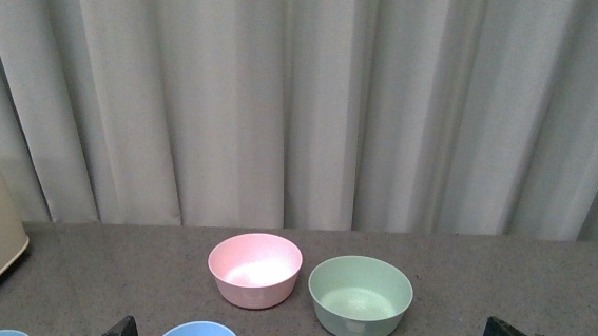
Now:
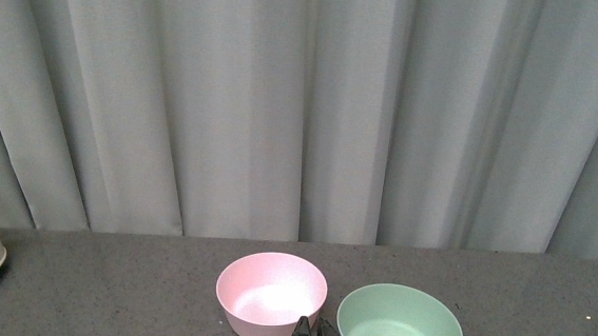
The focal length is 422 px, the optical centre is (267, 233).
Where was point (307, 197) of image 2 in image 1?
[290, 189]
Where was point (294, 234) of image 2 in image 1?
[279, 222]
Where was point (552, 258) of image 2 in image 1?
[506, 239]
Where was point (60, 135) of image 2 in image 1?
[75, 137]
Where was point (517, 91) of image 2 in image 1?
[466, 93]
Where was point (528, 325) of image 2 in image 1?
[477, 291]
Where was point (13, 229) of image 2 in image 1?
[33, 222]
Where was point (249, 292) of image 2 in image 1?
[236, 264]
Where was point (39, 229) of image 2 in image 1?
[55, 221]
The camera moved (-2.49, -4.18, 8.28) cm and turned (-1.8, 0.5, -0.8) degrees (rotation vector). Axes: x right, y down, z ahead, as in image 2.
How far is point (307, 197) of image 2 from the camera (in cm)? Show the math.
Same point in image 1: (290, 189)
Lens distortion: small
Corrected for the turn = (290, 189) rotated by (1.8, -0.5, 0.8) degrees = (287, 176)
Parallax in y = 176 - 197 = -21 px
Pixels from centre = 176 - 233 = -57 px
Depth = (focal length * move down - pixels from centre * move ahead) / parallax = (422 * (-4.18) - (-57) * 8.28) / (-21) = (-1763.96 - (-471.96)) / (-21) = -1292 / (-21) = 61.5 cm
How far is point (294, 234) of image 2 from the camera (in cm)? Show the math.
Same point in image 1: (279, 222)
Lens distortion: small
Corrected for the turn = (279, 222) rotated by (1.8, -0.5, 0.8) degrees = (276, 209)
Parallax in y = 209 - 234 = -25 px
Pixels from centre = 209 - 233 = -24 px
Depth = (focal length * move down - pixels from centre * move ahead) / parallax = (422 * (-4.18) - (-24) * 8.28) / (-25) = (-1763.96 - (-198.72)) / (-25) = -1565.24 / (-25) = 62.6 cm
